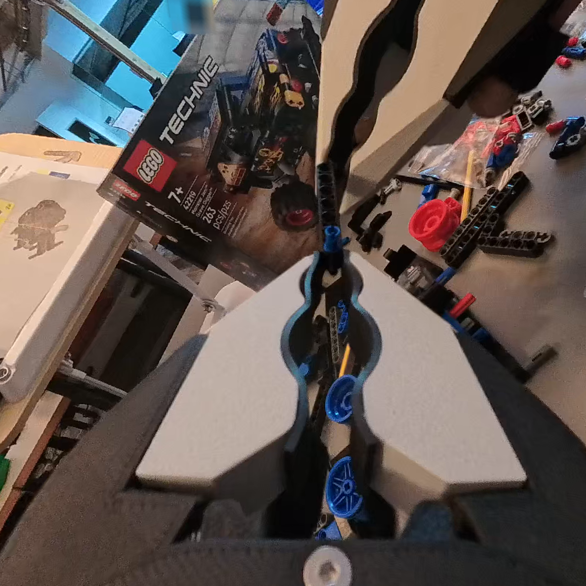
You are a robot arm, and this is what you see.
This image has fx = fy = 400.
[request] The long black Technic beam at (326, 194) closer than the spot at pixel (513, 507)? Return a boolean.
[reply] False
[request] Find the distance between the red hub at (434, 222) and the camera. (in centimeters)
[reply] I'd estimate 26.5cm.
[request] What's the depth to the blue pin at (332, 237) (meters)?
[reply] Its depth is about 0.134m.
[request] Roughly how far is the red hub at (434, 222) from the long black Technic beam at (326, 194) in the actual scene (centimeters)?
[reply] The distance is about 14.2cm.
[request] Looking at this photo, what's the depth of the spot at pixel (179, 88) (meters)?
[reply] Roughly 0.329m.
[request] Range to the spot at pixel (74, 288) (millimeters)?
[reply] That's 364mm.
